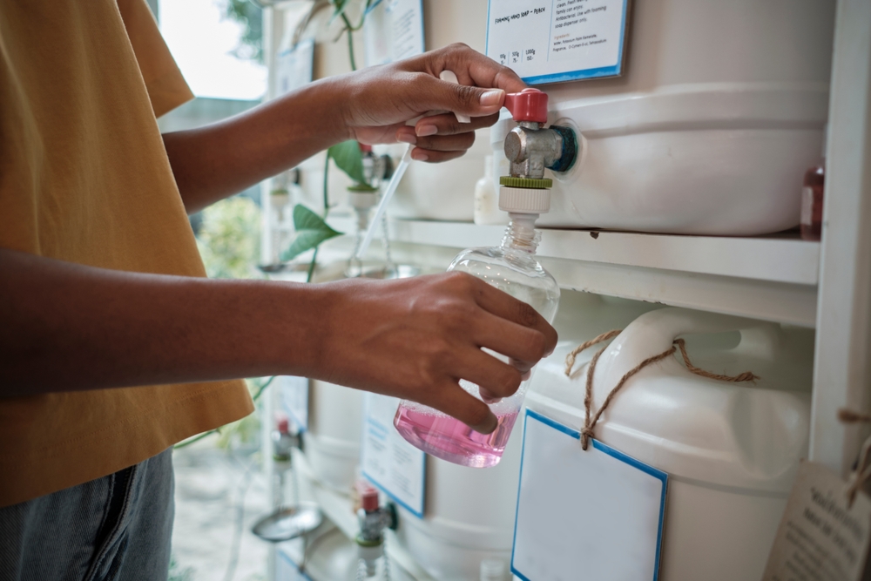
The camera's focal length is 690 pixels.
(1) What's the camera depth reading for the blue border card at (391, 456) in cm?
Solution: Around 66.4 centimeters.
(2) Depth reading at the point at (654, 115) in cm?
Solution: Roughly 39.2 centimeters.
(3) Work out how much farther the plastic tube at (384, 203) lies from the camera than the point at (840, 190) does. In cm, please.
Solution: The plastic tube at (384, 203) is farther by 24.8 centimeters.
